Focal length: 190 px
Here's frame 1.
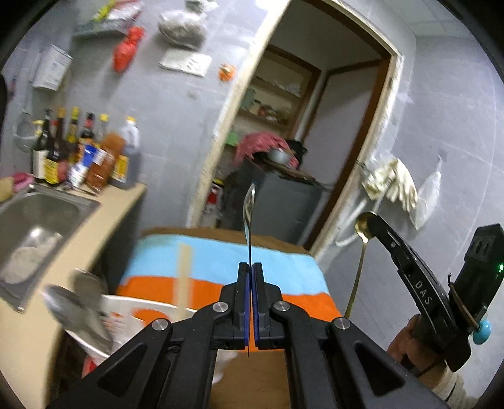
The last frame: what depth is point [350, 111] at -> 118.6 centimeters.
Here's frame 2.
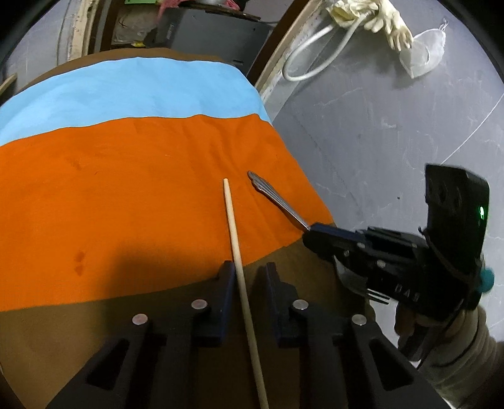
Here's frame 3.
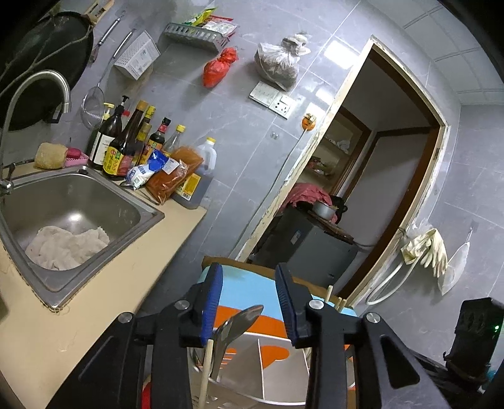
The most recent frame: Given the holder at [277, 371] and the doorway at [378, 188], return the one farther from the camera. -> The doorway.
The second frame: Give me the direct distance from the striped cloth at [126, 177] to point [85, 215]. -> 4.1 centimeters.
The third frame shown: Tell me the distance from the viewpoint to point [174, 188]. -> 59.3 centimeters.
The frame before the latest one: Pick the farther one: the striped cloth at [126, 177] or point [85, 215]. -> The striped cloth at [126, 177].
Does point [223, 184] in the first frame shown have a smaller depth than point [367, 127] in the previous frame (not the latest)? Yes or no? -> No.
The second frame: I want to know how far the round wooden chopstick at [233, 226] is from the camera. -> 13.6 centimeters.
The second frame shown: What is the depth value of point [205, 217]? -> 13.4 centimeters.
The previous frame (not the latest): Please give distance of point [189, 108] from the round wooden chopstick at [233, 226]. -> 14.3 centimeters.
